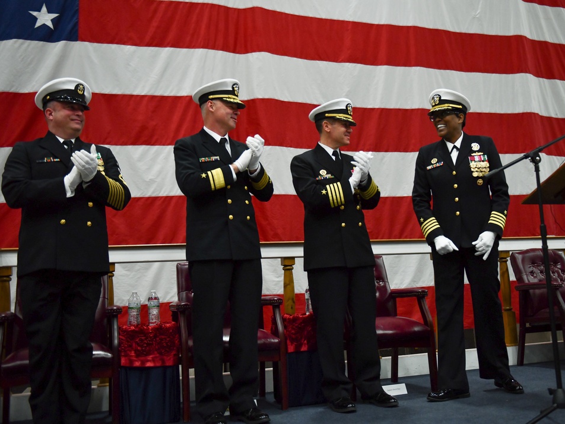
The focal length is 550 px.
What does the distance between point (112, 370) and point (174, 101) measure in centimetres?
243

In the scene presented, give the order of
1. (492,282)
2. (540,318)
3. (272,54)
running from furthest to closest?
1. (272,54)
2. (540,318)
3. (492,282)

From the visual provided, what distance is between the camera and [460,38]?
17.7 ft

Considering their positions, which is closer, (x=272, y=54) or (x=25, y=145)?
(x=25, y=145)

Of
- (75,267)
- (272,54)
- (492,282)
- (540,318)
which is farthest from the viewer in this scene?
(272,54)

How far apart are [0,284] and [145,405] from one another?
43.7 inches

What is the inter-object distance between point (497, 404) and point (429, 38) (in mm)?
3665

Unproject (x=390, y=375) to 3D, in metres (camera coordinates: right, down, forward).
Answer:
(0.72, 1.09, 3.69)

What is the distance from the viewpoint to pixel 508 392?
9.78ft

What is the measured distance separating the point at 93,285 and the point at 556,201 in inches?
83.7

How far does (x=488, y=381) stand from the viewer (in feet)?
11.0

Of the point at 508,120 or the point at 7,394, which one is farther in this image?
the point at 508,120

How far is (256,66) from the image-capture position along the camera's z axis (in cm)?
466

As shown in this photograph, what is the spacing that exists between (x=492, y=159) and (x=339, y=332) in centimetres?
130

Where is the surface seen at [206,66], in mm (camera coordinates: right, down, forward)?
(-628, -1200, 4558)

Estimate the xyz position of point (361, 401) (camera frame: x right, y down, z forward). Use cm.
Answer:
(43, 103, 301)

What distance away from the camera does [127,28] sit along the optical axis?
443cm

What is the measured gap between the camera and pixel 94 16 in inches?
171

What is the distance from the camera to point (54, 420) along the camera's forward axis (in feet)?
7.38

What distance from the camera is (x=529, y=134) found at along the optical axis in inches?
211

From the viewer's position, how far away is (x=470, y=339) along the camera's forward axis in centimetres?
491

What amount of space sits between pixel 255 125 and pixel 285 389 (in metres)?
2.34

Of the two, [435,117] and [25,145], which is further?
[435,117]
